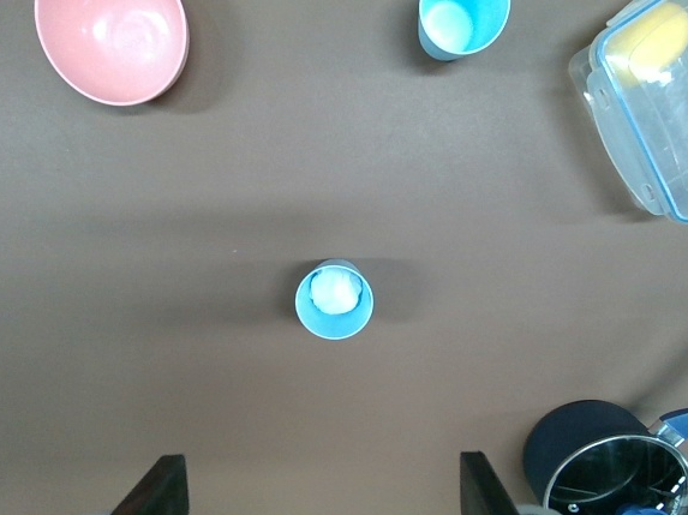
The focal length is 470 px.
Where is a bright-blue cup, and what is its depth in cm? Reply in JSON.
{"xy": [458, 29], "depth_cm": 45.6}
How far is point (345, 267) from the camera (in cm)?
49.3
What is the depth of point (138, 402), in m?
0.572
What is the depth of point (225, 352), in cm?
55.4
